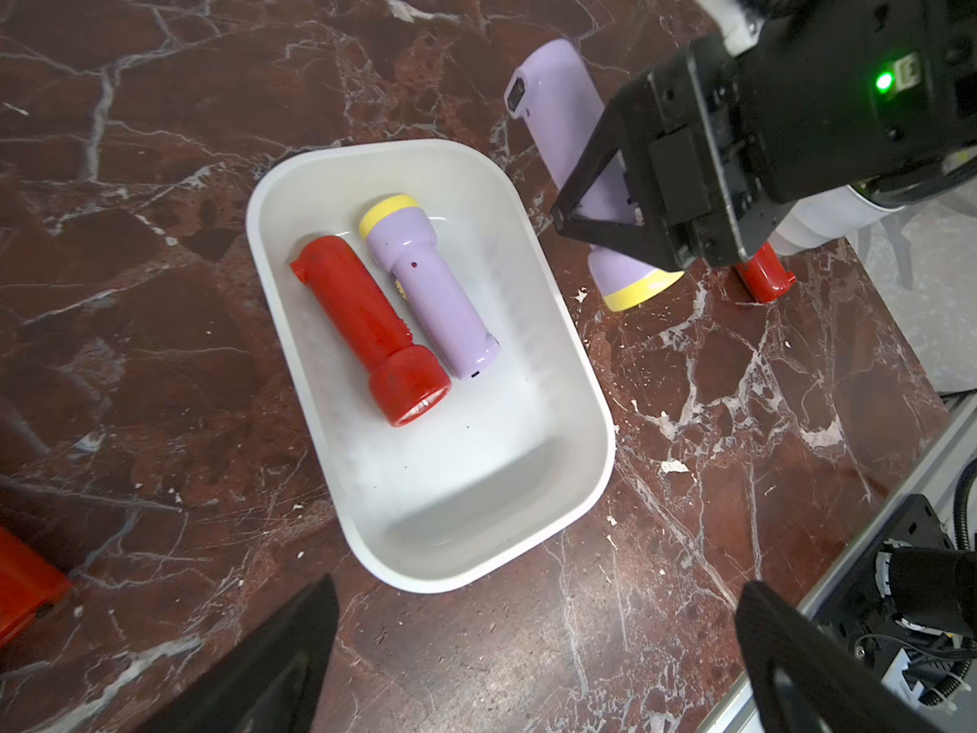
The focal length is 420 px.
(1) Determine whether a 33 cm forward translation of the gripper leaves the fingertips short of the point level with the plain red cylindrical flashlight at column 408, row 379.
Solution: nope
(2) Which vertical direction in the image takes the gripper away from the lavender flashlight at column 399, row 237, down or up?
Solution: down
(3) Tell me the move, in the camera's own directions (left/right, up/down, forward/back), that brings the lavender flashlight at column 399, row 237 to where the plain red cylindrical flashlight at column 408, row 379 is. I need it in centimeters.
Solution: right 1.3 cm, down 8.7 cm, back 2.3 cm
